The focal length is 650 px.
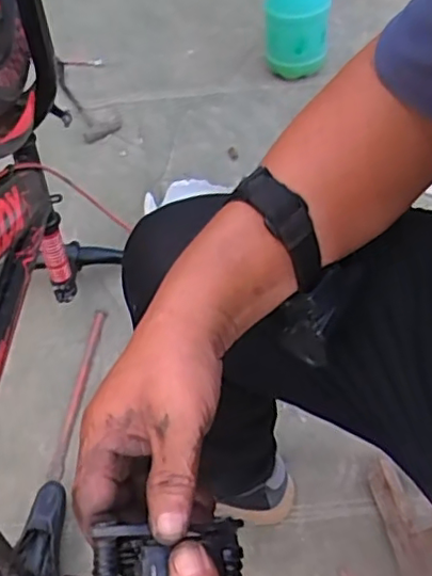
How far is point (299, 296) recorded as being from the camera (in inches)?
15.86

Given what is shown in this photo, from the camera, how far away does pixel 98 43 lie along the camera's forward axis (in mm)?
1425

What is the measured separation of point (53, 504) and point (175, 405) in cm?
54.0

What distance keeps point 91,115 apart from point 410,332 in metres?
0.982

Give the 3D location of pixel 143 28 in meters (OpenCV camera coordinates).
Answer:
(-0.163, -0.578, 1.461)

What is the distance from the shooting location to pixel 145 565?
306 millimetres

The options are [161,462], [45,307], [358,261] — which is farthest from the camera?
[45,307]

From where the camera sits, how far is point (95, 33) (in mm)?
1447

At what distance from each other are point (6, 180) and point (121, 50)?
78.7cm

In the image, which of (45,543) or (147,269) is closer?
(147,269)

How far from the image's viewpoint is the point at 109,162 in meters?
1.217

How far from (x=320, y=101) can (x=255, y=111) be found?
89.3 cm

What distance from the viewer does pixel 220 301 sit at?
1.175ft

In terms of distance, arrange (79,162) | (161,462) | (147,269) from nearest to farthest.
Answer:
(161,462) < (147,269) < (79,162)

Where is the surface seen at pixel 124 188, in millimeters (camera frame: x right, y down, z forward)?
(-168, -181, 1175)

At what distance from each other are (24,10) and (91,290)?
1.561ft

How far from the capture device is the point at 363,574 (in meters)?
0.768

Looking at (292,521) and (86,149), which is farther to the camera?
(86,149)

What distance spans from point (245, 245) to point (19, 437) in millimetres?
649

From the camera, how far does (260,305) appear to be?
1.285 feet

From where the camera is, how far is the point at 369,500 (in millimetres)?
850

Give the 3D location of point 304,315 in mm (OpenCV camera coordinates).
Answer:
(54, 17, 402)

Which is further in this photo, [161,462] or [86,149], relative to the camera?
[86,149]
